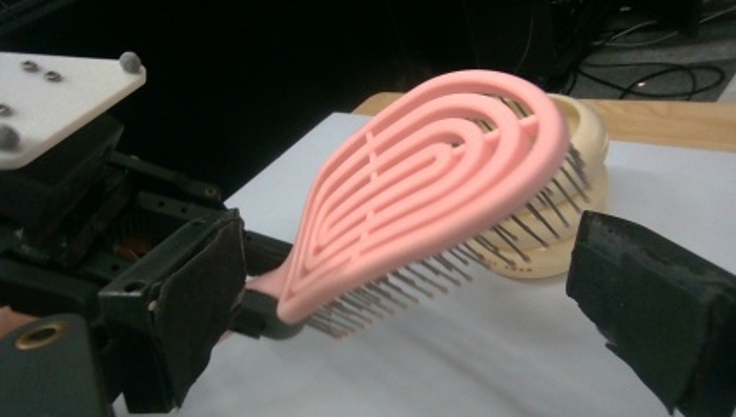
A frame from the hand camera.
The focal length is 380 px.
Relative to the camera, is the spot at pixel (561, 70) farther off than the spot at pixel (523, 278)?
Answer:
Yes.
Relative to the camera, is the spot at pixel (580, 54) farther off than the spot at pixel (193, 160)?
Answer:
Yes.
Relative to the camera, is the spot at pixel (306, 40) farther off than the spot at pixel (469, 287)?
Answer:
Yes.
what depth is the spot at pixel (393, 32) at
Use metres.
Answer:
1.4
I want to know how far the spot at pixel (561, 70) is from the spot at pixel (469, 287). Use metres.
Answer:
1.5
Estimate the distance that separates the spot at pixel (393, 32) and the spot at pixel (193, 160). Use metres.
Answer:
0.9
